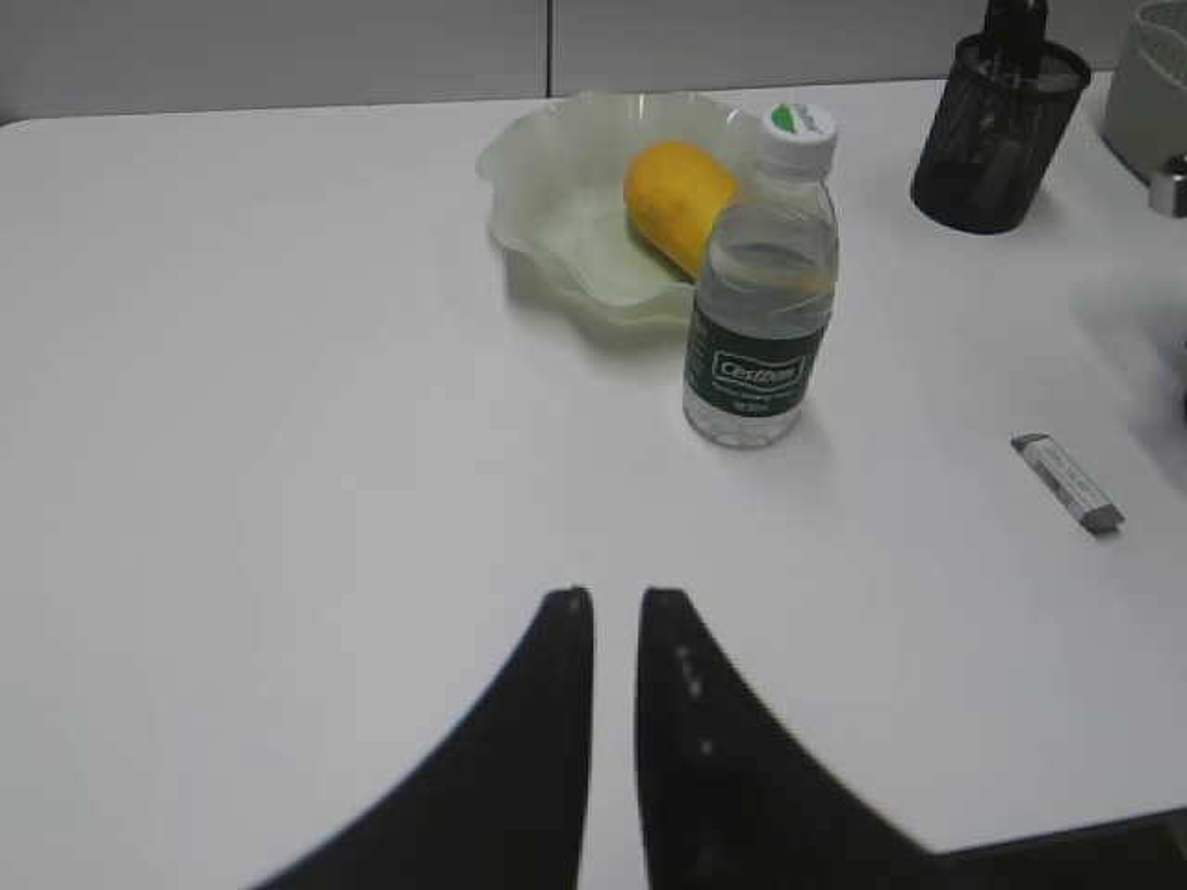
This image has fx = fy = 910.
Q1. Measuring x from the photo's centre, increasing to the left, is the white cap located at (x=798, y=134)'s horizontal error negative or positive?
A) negative B) positive
A1. A)

Q2. Is it false that the white cap located at (x=798, y=134) is bigger than the bottle located at (x=768, y=267) in real life?
A) no B) yes
A2. B)

Q3. Is it a mistake to think the white cap located at (x=798, y=134) is smaller in real life than the bottle located at (x=768, y=267)?
A) no B) yes
A3. A)

